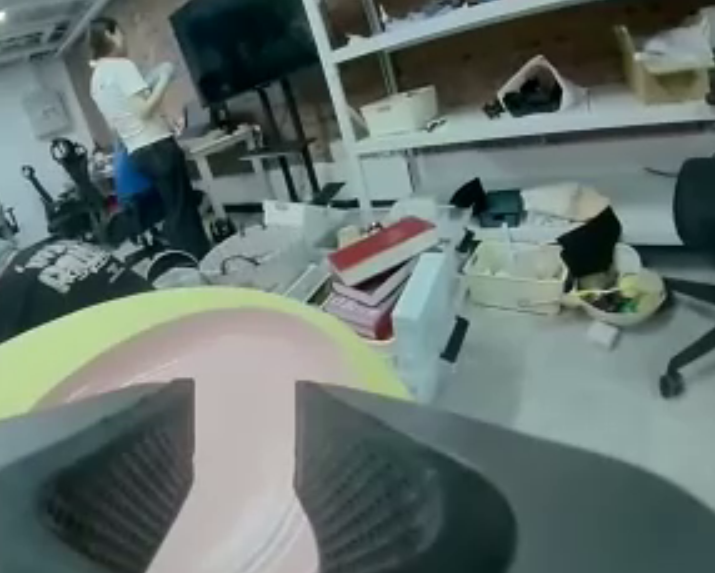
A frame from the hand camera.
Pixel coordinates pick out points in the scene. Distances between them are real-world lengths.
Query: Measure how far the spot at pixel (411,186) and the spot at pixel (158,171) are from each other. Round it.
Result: 5ft
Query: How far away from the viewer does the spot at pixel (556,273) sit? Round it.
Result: 4ft
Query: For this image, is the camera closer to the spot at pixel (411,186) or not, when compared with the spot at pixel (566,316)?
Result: No
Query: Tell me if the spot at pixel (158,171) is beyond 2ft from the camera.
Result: Yes
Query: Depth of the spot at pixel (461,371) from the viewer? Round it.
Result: 4ft
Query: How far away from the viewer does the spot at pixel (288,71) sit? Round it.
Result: 6ft
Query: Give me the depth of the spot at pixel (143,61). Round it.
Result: 9ft
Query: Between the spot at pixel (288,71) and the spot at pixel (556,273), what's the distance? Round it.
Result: 5ft
